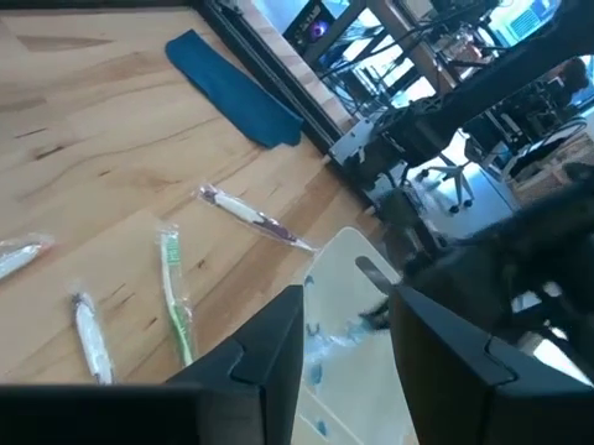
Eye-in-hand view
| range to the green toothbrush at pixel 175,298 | 34.5 cm. |
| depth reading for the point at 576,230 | 24.3 cm. |
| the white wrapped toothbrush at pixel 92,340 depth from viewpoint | 28.3 cm. |
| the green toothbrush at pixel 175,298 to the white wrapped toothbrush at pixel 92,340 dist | 7.5 cm. |
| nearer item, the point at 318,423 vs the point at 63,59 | The point at 318,423. |
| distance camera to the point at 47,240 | 30.4 cm. |
